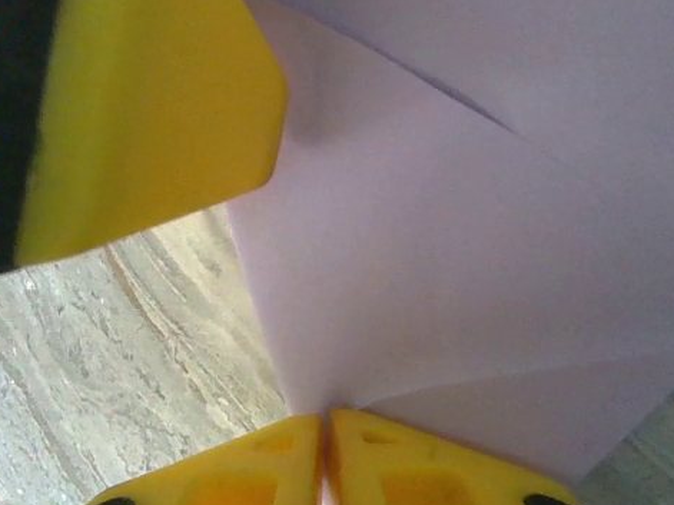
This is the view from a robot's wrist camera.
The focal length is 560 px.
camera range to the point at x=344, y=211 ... 0.083 metres
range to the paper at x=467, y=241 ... 0.075 metres
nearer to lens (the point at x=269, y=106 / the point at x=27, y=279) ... the point at x=269, y=106
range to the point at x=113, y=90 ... 0.044 metres
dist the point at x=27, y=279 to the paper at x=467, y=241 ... 0.105 metres
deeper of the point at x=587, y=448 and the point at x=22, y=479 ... the point at x=22, y=479
